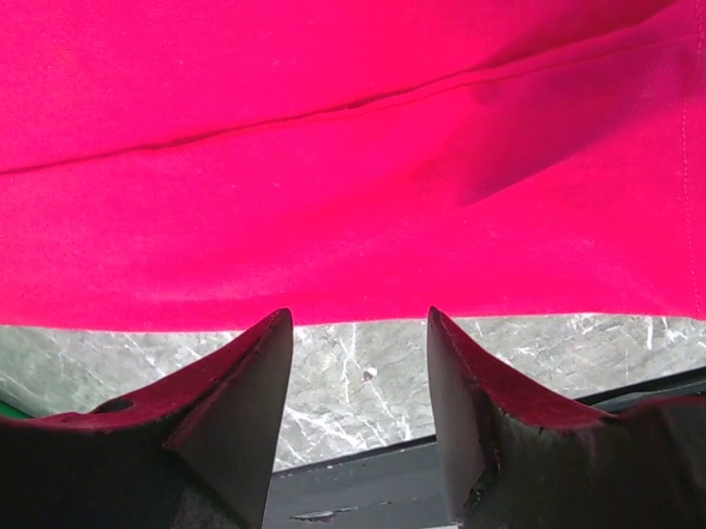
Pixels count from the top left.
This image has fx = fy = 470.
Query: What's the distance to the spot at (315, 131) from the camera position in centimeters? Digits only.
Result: 17.6
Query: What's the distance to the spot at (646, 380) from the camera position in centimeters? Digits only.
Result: 22.7
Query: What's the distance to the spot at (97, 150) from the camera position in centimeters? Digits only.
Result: 20.9
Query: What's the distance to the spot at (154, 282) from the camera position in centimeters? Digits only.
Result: 25.7
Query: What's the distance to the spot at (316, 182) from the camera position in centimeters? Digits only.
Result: 19.2
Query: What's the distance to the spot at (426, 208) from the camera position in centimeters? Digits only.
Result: 18.8
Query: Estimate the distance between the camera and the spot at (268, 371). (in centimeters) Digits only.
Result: 11.8
